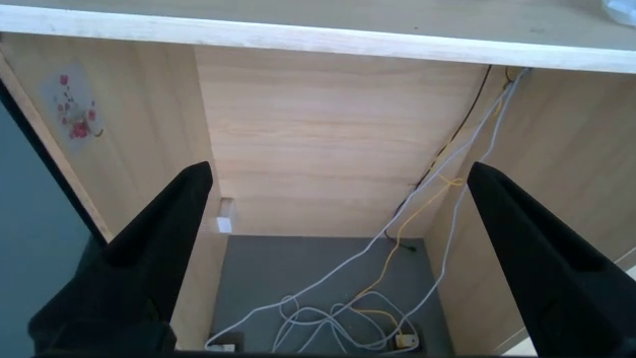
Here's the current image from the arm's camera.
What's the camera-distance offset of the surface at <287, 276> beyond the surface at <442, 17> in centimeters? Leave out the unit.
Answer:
83.4
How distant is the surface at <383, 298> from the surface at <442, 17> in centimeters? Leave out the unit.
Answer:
97.2
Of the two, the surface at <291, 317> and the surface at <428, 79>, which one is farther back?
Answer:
surface at <291, 317>
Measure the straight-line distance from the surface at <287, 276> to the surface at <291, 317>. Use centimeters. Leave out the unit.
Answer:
13.5
